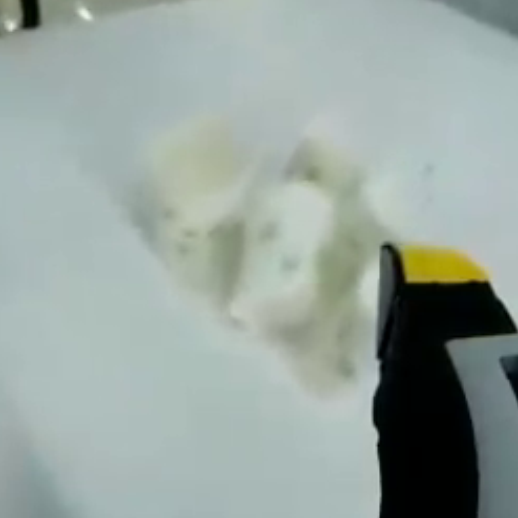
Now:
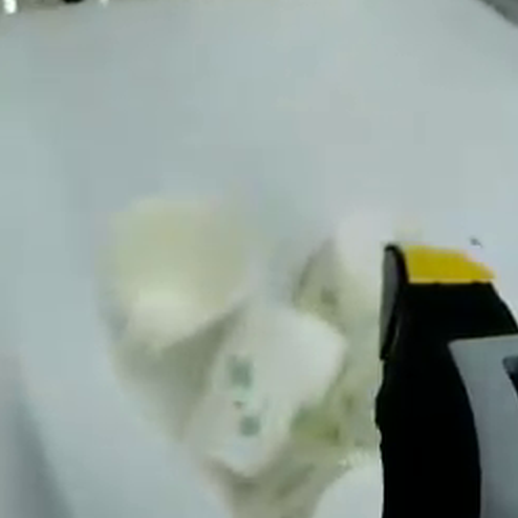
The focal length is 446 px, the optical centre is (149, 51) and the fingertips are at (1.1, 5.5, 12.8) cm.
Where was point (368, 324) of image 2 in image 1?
[347, 184]
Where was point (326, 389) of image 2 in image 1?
[332, 237]
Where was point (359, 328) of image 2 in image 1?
[342, 189]
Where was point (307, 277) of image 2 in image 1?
[293, 167]
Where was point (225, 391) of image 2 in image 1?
[255, 245]
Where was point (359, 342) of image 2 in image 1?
[344, 200]
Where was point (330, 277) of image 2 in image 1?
[312, 158]
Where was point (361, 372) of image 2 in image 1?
[353, 218]
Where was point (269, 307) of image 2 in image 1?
[272, 186]
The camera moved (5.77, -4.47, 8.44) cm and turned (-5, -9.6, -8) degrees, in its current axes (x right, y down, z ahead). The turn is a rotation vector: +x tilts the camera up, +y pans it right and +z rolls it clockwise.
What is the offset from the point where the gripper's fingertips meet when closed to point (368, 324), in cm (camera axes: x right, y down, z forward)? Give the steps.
In image 1: (347, 184)
Lens distortion: too large to triangulate
Depth ≈ 16.5 cm
Right of the camera ≈ 10.4 cm
Down from the camera ≈ 13.1 cm
Offset = (right, down, depth) - fingertips = (10.4, 13.1, 16.5) - (1.1, 5.5, 12.8) = (9.3, 7.6, 3.7) cm
If I closed now, would that point be between the fingertips? no
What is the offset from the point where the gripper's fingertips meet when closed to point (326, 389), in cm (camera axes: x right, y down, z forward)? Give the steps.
In image 1: (332, 237)
Lens distortion: too large to triangulate
Depth ≈ 15.2 cm
Right of the camera ≈ 8.3 cm
Down from the camera ≈ 15.9 cm
Offset = (right, down, depth) - fingertips = (8.3, 15.9, 15.2) - (1.1, 5.5, 12.8) = (7.2, 10.4, 2.4) cm
If I closed now, would that point be between the fingertips? no
